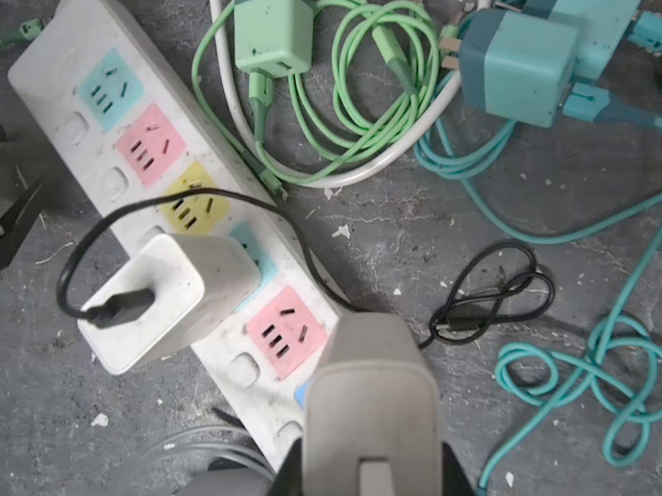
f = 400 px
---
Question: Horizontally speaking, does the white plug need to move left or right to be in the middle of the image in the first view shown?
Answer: Right

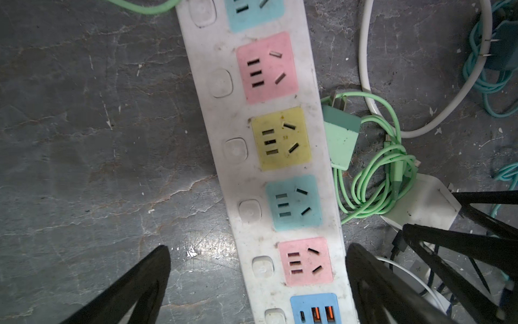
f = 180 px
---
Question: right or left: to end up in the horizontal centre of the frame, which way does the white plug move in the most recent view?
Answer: Left

